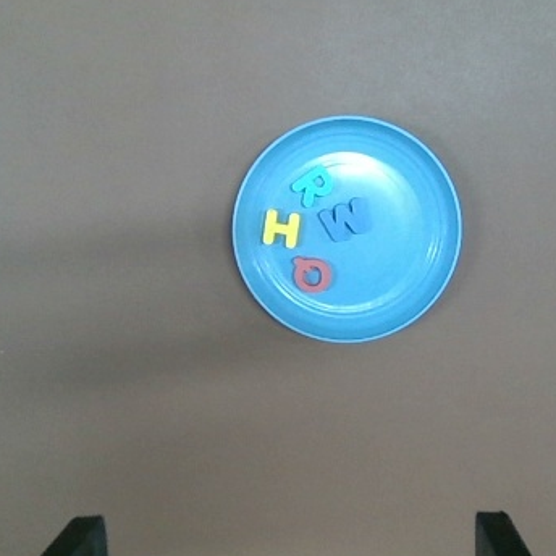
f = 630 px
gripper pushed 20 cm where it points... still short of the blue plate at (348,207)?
Yes
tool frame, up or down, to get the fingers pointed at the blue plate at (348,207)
Shift up.
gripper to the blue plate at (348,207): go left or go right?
Going by the photo, right.
